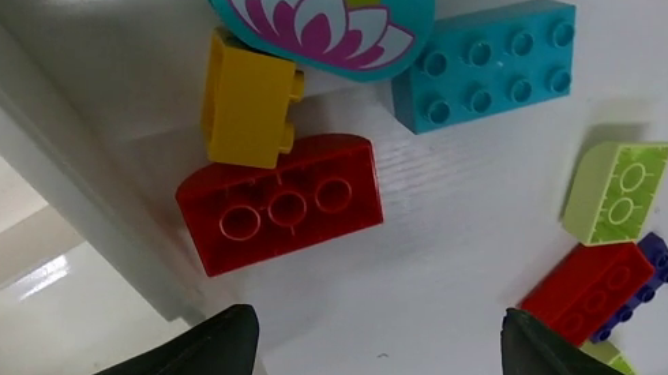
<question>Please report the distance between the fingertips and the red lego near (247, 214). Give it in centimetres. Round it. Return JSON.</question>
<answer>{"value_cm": 6}</answer>
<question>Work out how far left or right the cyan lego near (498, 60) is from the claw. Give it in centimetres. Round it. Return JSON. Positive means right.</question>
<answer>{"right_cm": 4}</answer>
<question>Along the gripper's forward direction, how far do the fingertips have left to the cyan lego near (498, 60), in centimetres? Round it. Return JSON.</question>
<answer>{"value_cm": 8}</answer>
